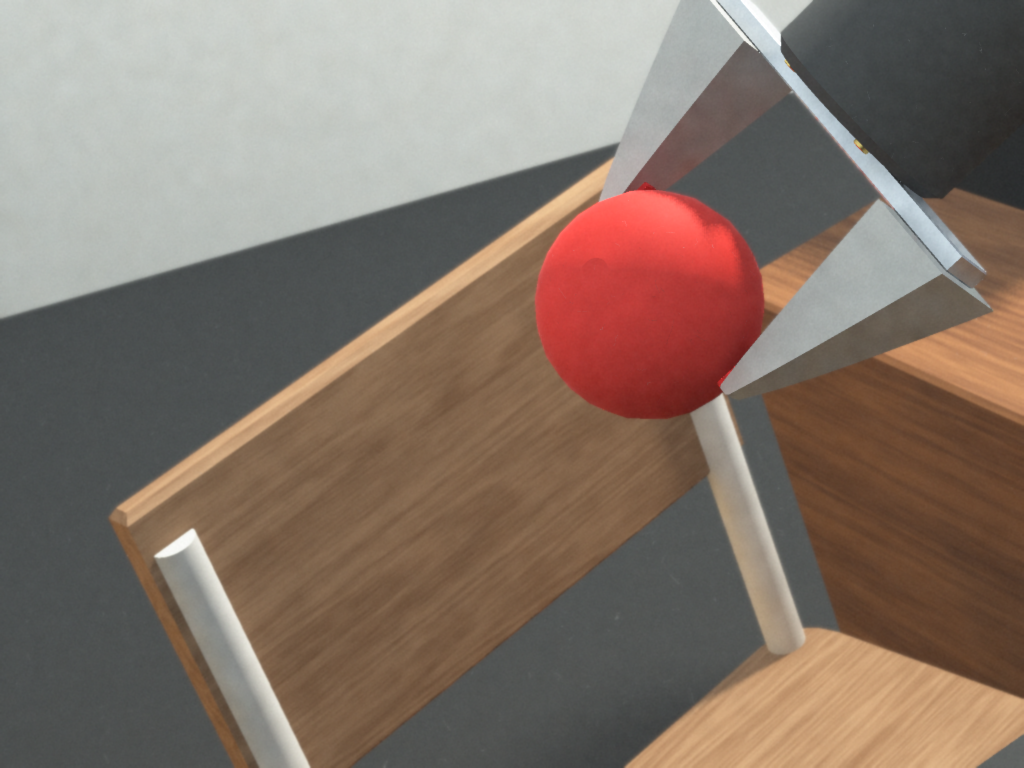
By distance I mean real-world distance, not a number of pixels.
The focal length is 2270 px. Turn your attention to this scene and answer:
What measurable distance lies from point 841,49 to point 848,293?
6.3cm

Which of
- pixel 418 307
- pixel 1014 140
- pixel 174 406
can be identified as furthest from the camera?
pixel 174 406

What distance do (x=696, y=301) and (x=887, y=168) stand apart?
6.0cm

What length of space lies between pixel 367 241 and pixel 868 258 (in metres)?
3.102

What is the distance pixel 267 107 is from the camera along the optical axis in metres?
3.674

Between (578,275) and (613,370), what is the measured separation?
0.027 metres

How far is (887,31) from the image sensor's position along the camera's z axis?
1.900 ft

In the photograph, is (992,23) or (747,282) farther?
(747,282)

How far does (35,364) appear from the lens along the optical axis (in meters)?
3.687

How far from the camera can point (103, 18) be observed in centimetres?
361.4

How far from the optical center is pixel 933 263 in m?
0.570

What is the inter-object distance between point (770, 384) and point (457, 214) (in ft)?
9.981

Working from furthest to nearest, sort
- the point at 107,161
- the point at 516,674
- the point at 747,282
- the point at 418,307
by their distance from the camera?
the point at 107,161 > the point at 516,674 > the point at 418,307 > the point at 747,282

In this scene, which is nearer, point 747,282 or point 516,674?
point 747,282

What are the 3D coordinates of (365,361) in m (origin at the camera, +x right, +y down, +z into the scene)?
(-0.087, -0.013, 1.343)

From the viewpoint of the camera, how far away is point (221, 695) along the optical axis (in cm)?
132.2

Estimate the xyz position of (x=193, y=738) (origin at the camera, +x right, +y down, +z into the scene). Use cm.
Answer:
(-36.6, 40.8, 261.4)

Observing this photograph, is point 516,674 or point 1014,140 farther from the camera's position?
point 516,674

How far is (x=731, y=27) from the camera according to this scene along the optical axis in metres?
0.624

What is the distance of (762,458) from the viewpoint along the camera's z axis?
271.7cm

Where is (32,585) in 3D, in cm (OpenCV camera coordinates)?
(-64.4, 27.1, 305.4)

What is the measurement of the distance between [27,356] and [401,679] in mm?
2442

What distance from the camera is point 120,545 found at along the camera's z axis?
3.068 meters
